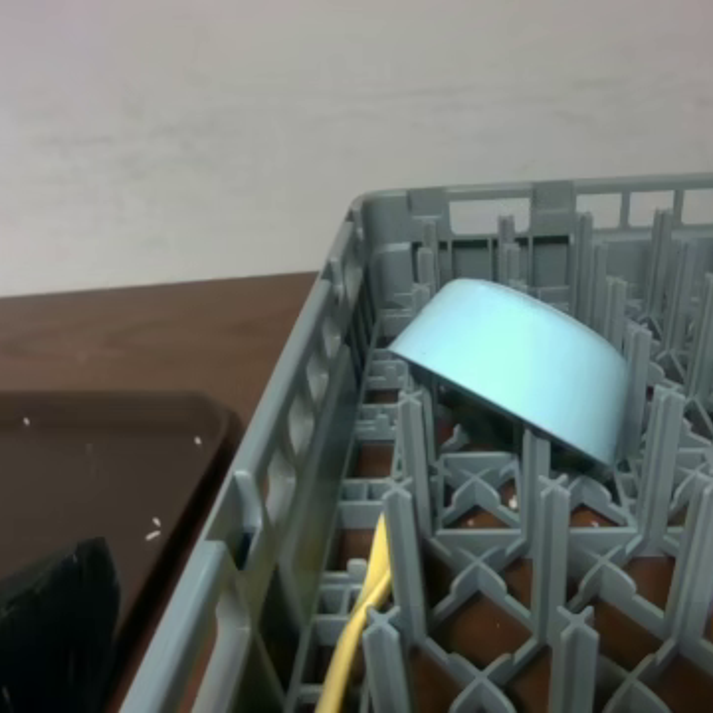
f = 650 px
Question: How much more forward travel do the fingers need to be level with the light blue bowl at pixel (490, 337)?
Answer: I'd say 170 mm.

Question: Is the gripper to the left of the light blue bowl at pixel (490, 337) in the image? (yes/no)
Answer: Yes.

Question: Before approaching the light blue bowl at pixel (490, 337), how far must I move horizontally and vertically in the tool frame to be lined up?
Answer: It's 28 mm to the right and 32 mm down.

